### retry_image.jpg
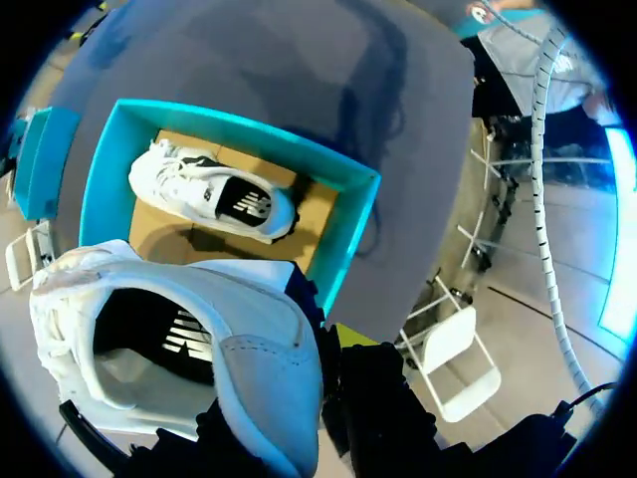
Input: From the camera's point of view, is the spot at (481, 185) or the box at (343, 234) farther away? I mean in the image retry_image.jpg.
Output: the spot at (481, 185)
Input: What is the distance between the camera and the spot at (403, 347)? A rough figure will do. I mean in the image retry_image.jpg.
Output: about 1.30m
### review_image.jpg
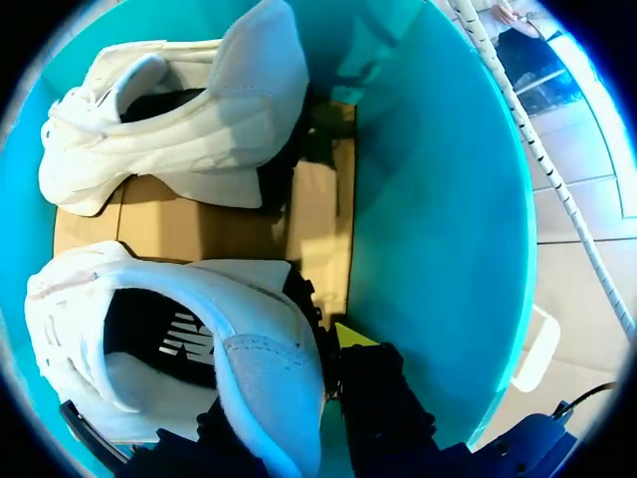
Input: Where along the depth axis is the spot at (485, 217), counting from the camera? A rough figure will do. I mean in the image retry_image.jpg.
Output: about 1.29m
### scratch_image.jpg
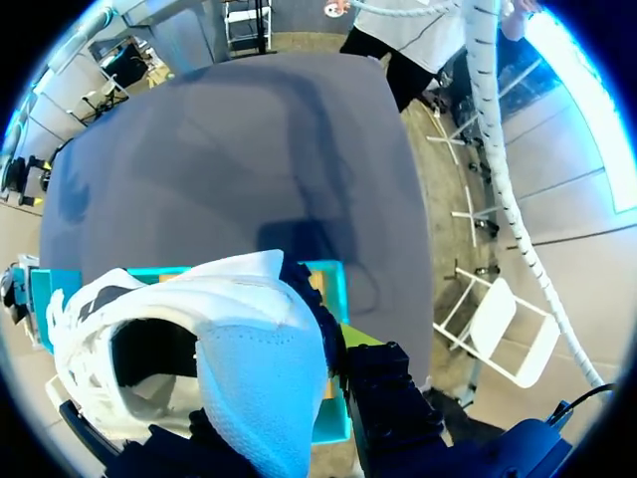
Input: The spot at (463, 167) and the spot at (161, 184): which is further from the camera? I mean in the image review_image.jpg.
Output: the spot at (161, 184)
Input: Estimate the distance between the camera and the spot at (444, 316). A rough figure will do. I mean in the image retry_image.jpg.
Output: about 1.39m
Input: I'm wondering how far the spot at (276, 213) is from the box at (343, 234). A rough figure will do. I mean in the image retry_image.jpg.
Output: about 0.08m
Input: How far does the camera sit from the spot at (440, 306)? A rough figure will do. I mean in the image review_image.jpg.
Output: about 0.07m
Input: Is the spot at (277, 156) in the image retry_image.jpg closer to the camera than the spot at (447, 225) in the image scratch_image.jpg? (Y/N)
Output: Y
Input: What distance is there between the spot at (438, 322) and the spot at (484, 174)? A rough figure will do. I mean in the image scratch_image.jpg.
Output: about 1.32m
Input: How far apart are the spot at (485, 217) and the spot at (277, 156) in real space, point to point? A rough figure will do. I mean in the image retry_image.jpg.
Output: about 1.75m
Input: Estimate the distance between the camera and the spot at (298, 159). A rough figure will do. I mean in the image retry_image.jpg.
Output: about 0.24m
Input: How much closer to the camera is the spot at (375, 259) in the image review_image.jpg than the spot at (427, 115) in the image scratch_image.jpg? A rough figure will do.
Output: 1.23m
